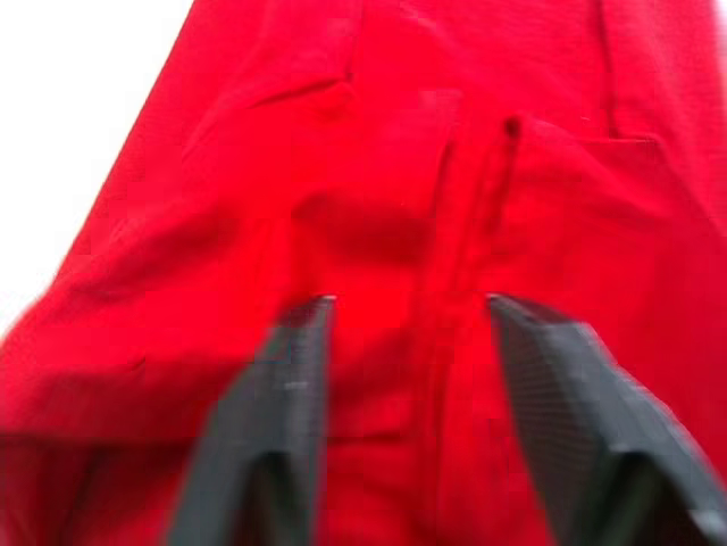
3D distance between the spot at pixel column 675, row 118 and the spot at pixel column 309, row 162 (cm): 12.7
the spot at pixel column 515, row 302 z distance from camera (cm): 8.9
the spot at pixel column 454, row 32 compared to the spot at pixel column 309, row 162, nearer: spot at pixel column 309, row 162
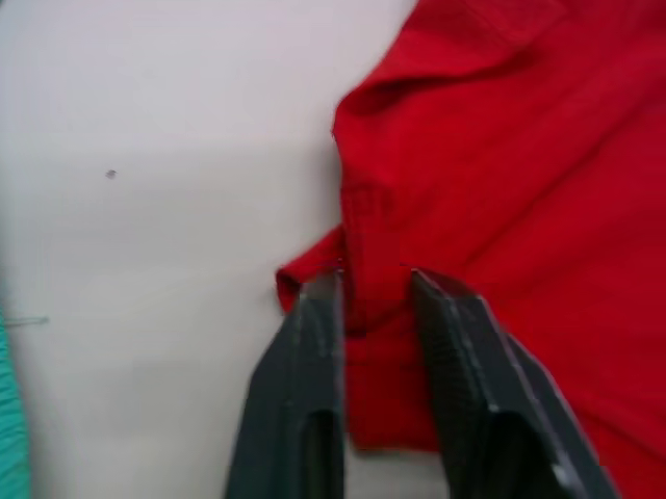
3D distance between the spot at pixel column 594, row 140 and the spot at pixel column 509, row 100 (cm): 2.7
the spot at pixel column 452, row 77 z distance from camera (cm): 11.9
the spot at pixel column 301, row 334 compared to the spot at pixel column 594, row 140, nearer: spot at pixel column 301, row 334
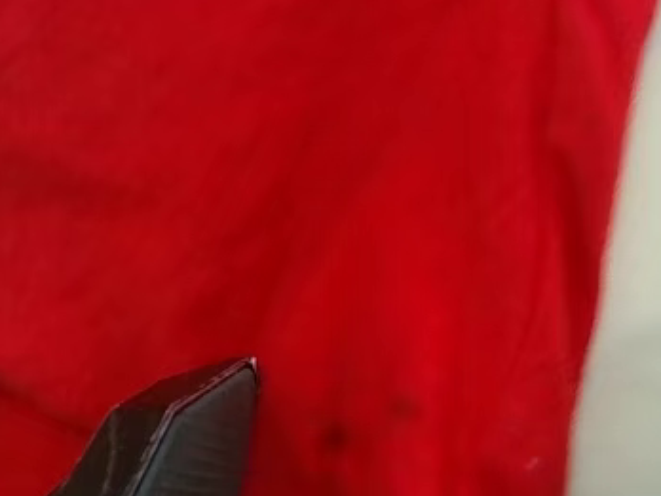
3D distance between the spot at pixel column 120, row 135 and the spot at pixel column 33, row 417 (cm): 4.2
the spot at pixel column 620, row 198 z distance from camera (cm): 10.1
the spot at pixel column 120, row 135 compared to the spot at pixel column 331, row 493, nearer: spot at pixel column 331, row 493
